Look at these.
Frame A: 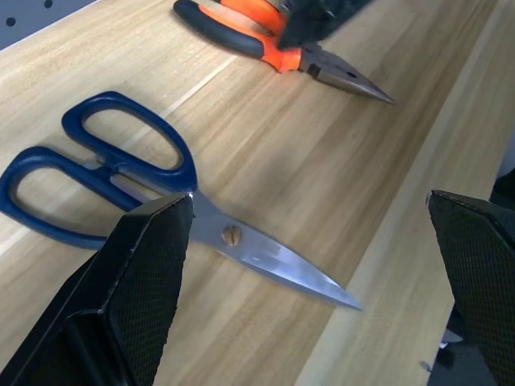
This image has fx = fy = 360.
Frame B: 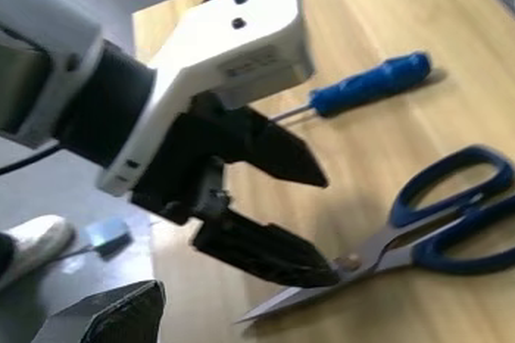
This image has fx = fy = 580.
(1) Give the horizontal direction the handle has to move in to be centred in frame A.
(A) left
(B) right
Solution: B
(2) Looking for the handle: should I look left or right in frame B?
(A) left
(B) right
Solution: B
